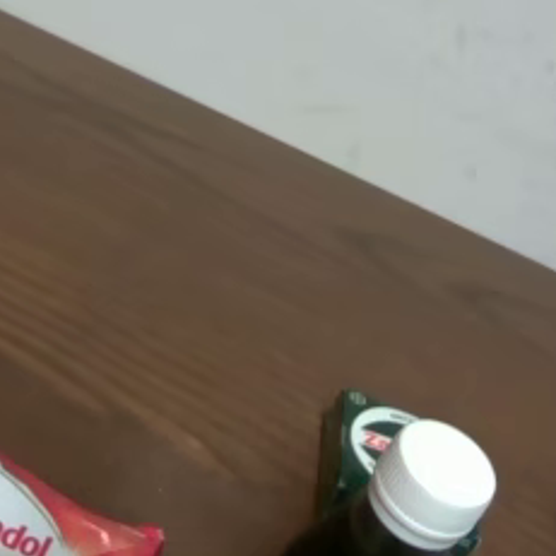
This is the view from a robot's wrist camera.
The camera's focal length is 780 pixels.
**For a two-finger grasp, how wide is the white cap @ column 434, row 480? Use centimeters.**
2.9 cm

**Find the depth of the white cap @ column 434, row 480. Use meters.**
0.204 m

